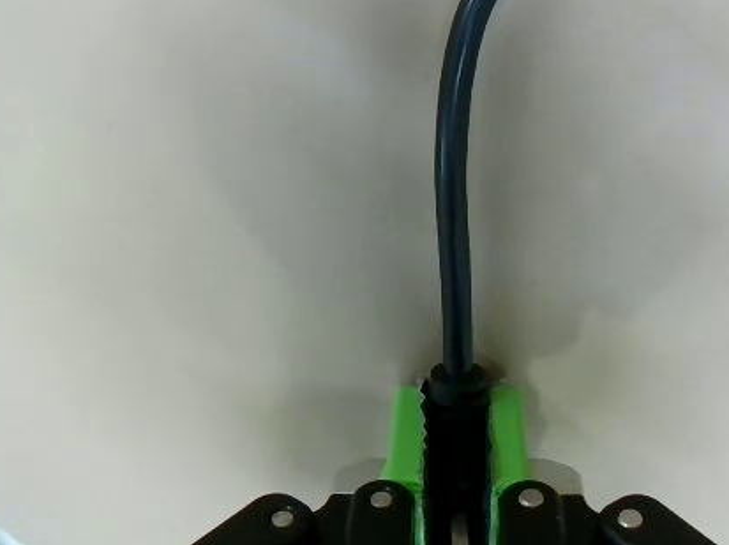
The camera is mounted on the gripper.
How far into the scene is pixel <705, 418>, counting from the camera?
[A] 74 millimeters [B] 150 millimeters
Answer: [B]
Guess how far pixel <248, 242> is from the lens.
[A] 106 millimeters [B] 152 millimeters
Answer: [B]
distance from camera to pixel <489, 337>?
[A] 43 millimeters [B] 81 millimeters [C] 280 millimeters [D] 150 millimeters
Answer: [D]
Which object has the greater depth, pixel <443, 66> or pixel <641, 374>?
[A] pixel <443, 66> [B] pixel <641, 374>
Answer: [B]
